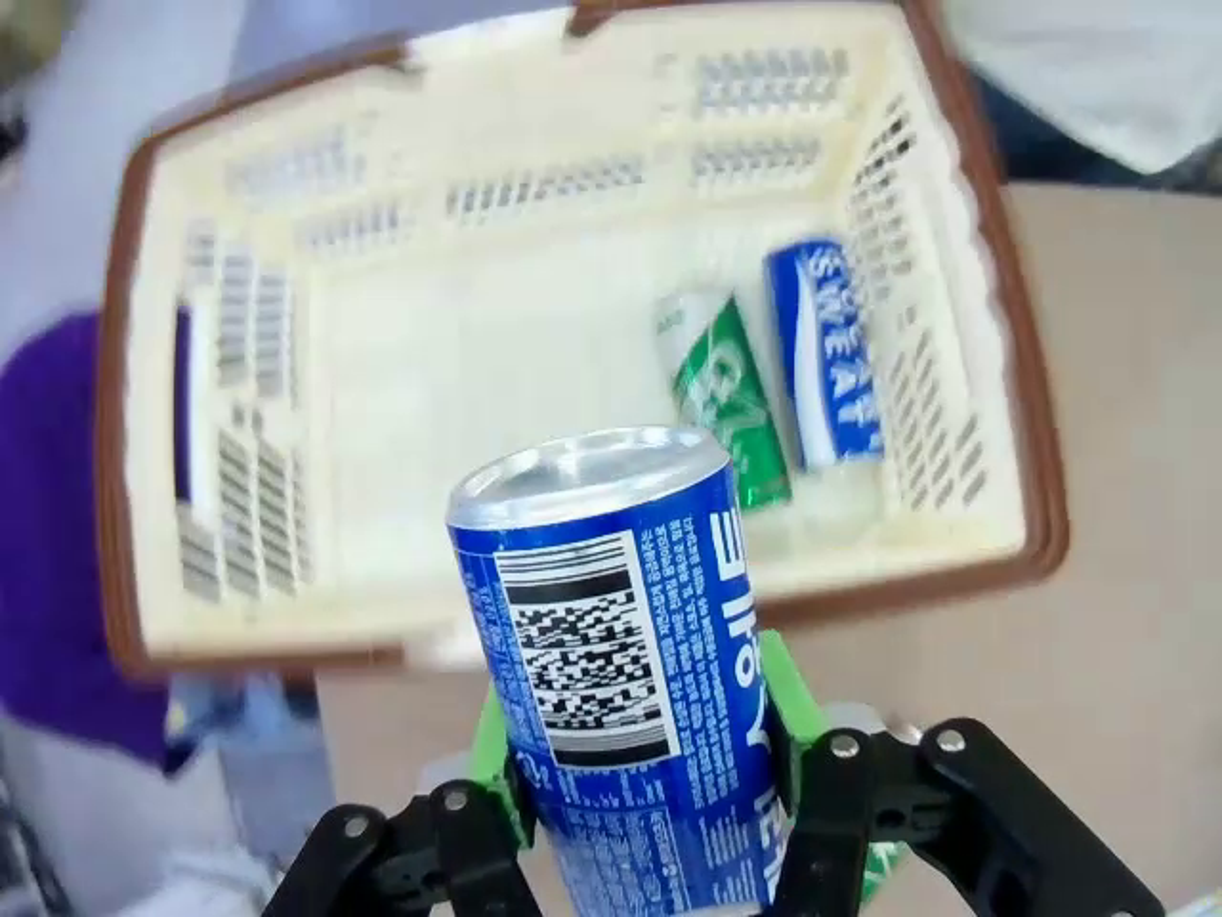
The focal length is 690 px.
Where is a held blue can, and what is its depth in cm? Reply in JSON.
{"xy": [596, 614], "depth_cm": 10.1}
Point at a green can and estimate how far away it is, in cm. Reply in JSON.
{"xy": [728, 390], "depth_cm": 37.4}
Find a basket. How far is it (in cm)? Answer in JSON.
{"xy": [382, 287], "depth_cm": 45.7}
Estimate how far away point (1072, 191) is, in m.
0.41
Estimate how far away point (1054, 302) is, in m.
0.41
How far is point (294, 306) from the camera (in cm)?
42.1
